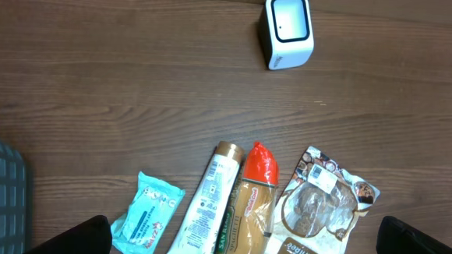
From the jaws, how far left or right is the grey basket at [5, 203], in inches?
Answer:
left: 11.5 in
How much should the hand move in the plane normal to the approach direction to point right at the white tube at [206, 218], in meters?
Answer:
left: 0.053 m, then down: 0.216 m
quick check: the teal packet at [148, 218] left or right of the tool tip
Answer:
left
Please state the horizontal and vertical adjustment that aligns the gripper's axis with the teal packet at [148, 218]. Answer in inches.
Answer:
left: 5.6 in, then down: 8.2 in
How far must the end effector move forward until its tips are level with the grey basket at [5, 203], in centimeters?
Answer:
17.4 cm
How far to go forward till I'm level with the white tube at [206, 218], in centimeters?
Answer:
23.6 cm
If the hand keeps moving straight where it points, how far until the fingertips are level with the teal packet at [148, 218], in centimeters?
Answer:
22.7 cm
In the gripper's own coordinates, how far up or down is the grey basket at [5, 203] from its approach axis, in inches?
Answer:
down: 5.3 in
